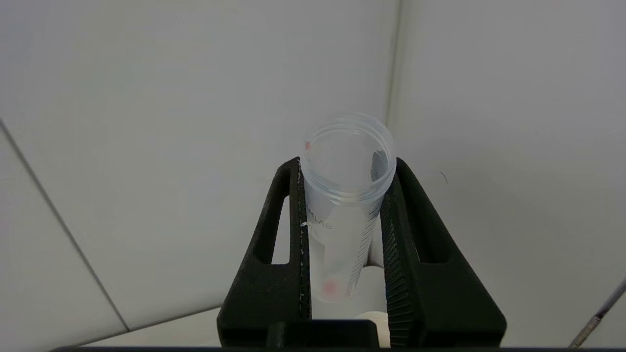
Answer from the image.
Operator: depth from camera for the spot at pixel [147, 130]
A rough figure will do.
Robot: 0.33 metres.
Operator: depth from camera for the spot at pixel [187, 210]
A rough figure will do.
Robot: 0.40 metres.
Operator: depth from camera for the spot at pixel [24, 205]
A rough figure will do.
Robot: 0.33 metres.
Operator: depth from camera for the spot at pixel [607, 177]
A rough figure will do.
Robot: 0.20 metres.
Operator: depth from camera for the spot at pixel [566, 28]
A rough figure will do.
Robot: 0.20 metres.
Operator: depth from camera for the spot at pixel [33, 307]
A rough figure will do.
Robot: 0.40 metres.
